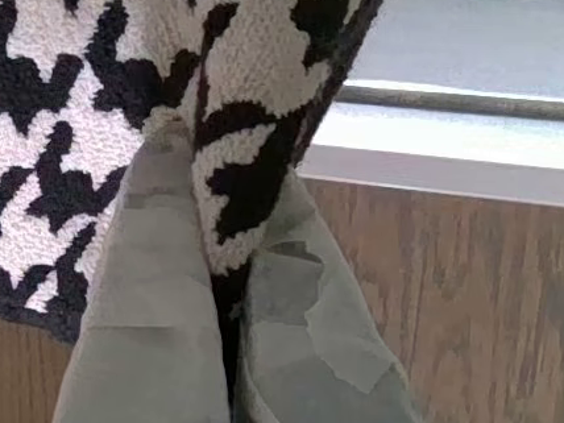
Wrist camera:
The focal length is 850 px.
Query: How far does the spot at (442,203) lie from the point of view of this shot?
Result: 38 centimetres from the camera.
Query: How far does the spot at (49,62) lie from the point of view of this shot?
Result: 14 centimetres from the camera.
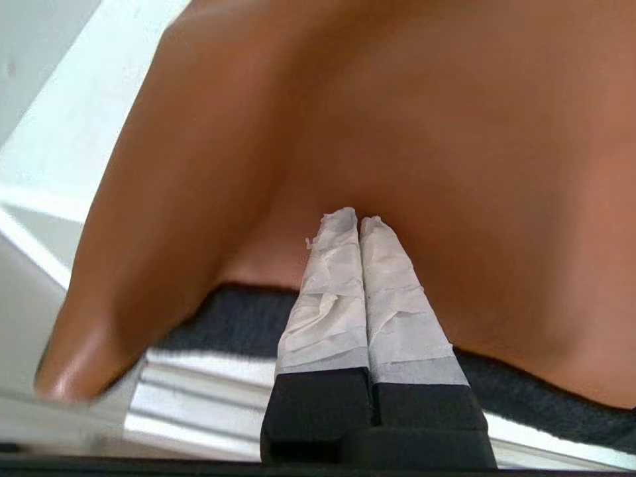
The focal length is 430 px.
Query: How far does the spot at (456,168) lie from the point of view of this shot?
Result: 15 centimetres from the camera.
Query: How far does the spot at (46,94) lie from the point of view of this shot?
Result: 23 centimetres from the camera.
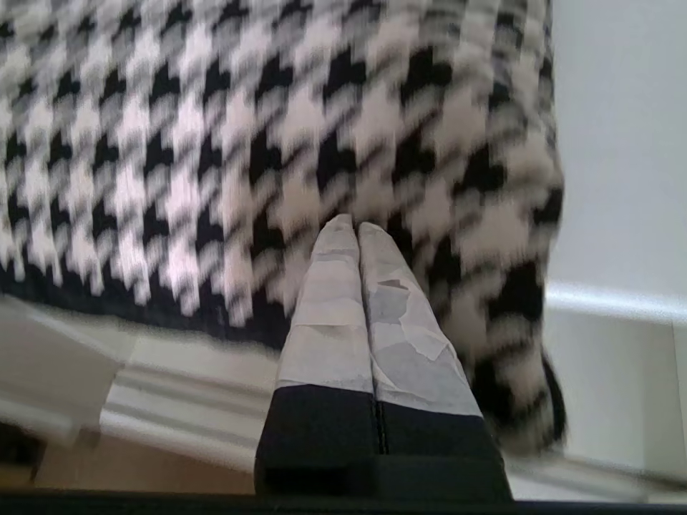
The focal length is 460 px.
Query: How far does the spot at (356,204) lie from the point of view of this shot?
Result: 15 centimetres from the camera.
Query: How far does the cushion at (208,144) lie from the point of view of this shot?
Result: 17 centimetres from the camera.
